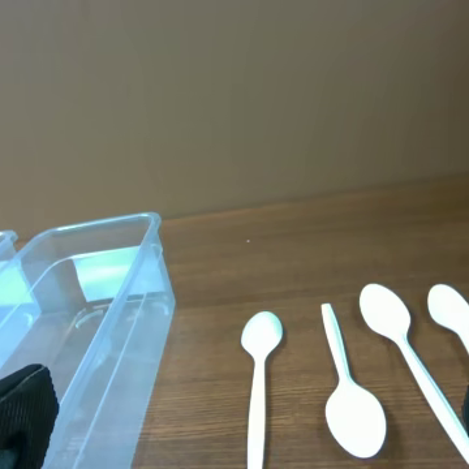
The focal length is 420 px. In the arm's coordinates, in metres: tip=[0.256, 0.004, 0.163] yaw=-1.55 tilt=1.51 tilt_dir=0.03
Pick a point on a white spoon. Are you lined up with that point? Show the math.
White spoon: pixel (265, 330)
Spot straight below the gripper: below the picture
Error right in the picture ≈ -0.027 m
Error up in the picture ≈ 0.225 m
Picture right, in the arm's axes = (cos(yaw), sin(yaw)) = (cos(-1.55), sin(-1.55)) = (0.021, -1.000)
Picture up, in the arm's axes = (-sin(yaw), cos(yaw)) = (1.000, 0.021)
Move = error right · picture right + error up · picture up = -0.027 · (0.021, -1.000) + 0.225 · (1.000, 0.021) = (0.224, 0.032) m
Target = tip + move = (0.256, 0.004) + (0.224, 0.032) = (0.480, 0.036) m
Distance to move = √(0.224² + 0.032²) = 0.226 m
Lined up (within 0.02 m)? 0.226 ≥ 0.02, so no
